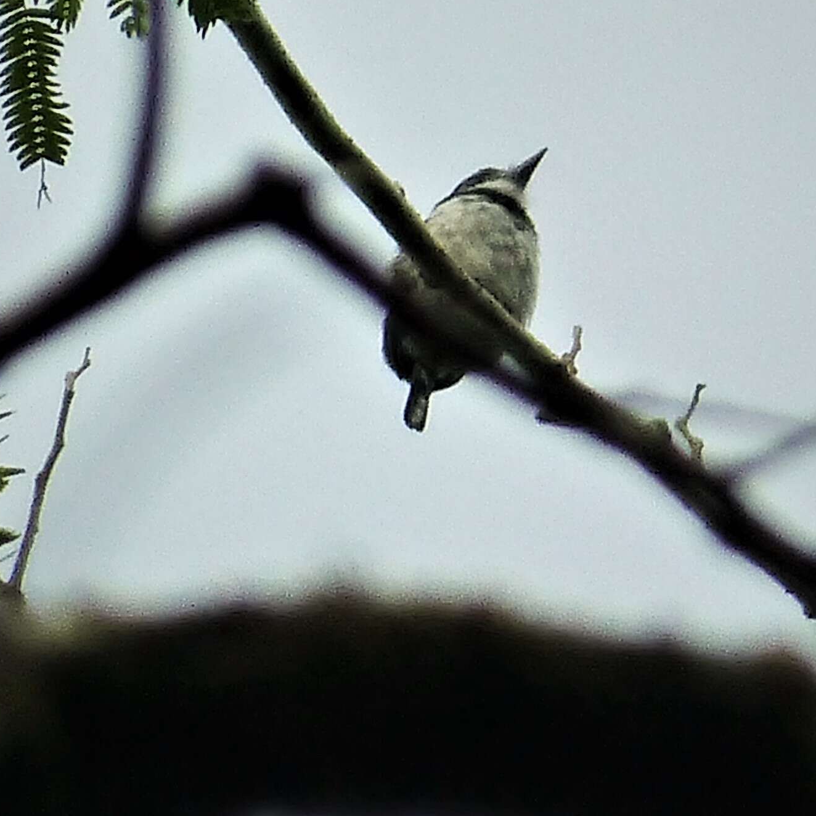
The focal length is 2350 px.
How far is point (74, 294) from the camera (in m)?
0.724
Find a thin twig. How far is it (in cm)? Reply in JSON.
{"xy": [42, 483], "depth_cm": 136.3}
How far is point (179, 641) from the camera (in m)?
0.727
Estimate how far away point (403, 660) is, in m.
0.729
